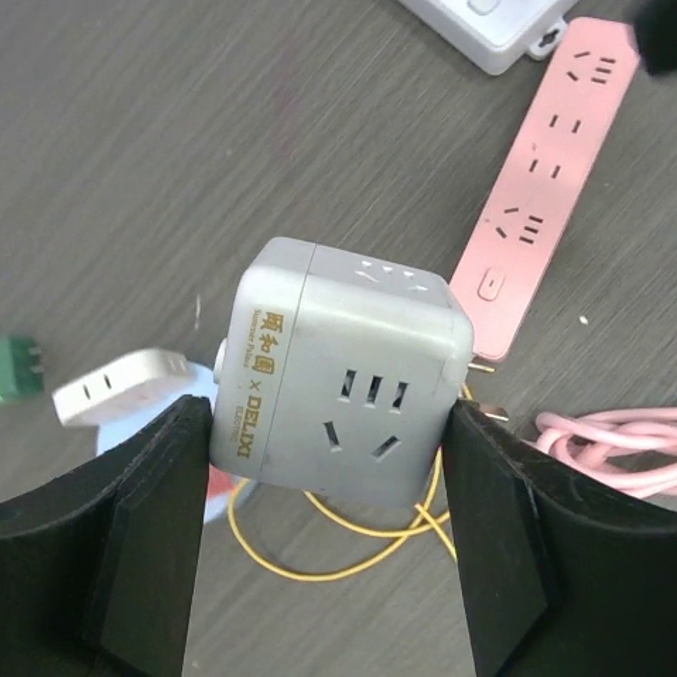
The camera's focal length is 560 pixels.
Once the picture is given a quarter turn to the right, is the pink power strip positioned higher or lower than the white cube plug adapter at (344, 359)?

lower

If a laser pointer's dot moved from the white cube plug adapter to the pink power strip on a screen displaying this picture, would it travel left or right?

right

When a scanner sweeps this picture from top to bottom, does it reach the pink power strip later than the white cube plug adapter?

no

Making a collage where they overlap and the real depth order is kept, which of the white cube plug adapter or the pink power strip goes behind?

the pink power strip

